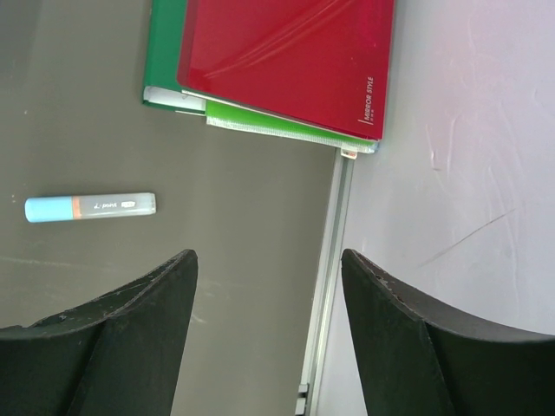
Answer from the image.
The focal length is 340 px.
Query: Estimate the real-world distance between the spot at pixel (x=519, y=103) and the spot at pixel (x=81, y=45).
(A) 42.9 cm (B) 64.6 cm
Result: (A)
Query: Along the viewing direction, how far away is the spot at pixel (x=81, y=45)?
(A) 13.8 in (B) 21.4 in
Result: (A)
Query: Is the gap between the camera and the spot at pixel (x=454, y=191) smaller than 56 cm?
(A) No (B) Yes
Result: (B)
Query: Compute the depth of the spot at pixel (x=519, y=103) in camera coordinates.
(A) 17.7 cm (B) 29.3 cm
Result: (B)
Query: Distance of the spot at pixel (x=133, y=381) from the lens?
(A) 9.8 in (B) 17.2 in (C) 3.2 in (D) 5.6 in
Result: (C)
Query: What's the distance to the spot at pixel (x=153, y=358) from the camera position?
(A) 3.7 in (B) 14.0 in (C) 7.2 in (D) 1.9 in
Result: (A)
